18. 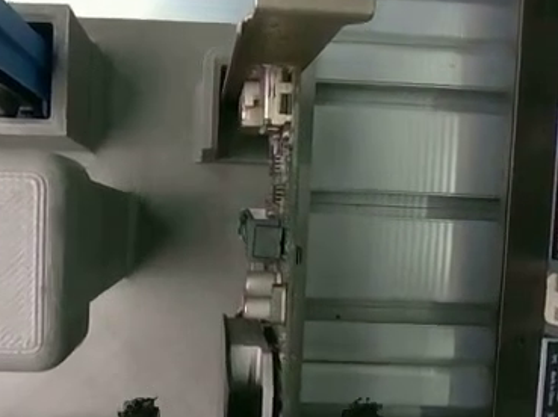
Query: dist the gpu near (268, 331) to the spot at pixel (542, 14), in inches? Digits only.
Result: 5.8
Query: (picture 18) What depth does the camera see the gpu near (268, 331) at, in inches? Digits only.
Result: 5.9
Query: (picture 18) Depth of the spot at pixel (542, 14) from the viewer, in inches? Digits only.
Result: 8.4
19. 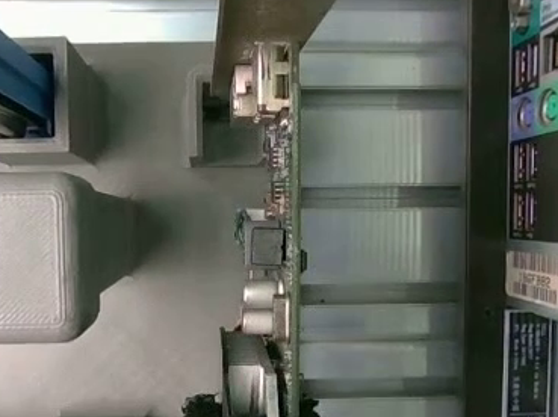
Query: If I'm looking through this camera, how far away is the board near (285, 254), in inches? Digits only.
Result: 5.6
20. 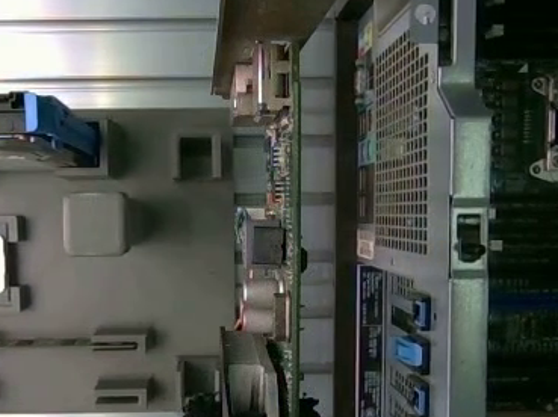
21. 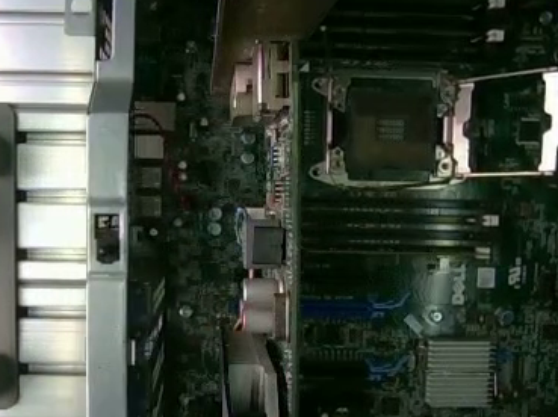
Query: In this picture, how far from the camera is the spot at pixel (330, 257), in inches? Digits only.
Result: 15.5
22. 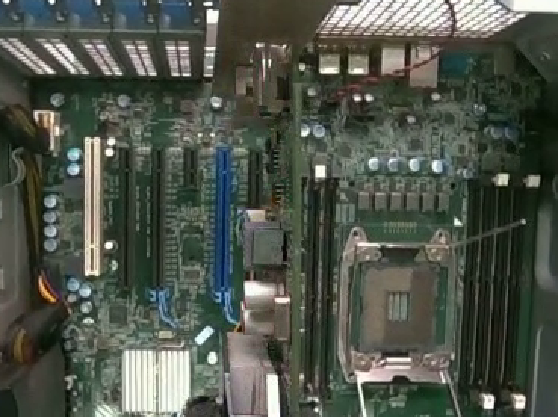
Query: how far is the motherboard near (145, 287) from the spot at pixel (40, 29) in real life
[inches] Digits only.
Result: 6.9
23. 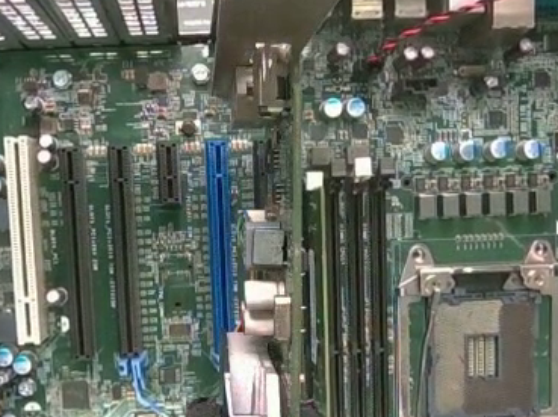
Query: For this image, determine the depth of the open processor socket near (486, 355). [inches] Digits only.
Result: 10.8
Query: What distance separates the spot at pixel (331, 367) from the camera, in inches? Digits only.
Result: 10.4
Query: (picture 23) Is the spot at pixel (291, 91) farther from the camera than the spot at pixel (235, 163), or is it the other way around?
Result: spot at pixel (235, 163)
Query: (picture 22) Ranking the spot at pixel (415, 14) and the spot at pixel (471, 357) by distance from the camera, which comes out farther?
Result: spot at pixel (471, 357)
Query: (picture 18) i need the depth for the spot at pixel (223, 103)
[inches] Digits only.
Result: 7.4
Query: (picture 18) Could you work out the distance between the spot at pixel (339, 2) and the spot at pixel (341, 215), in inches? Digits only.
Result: 5.2
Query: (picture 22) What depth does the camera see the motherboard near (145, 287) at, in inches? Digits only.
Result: 14.9
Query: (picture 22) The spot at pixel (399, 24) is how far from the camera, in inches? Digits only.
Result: 13.2
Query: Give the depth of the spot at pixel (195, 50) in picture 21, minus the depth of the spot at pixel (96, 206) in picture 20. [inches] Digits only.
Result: 4.9
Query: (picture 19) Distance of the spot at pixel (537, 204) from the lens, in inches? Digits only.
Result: 8.7
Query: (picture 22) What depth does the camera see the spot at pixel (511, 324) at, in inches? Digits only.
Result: 16.1
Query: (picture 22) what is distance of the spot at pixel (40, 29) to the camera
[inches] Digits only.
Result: 10.4
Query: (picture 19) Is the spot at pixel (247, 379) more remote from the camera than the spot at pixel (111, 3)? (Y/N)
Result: N.
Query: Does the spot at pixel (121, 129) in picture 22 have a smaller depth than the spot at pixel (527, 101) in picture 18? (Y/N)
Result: N.
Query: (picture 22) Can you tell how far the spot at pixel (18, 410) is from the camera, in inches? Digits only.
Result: 10.4
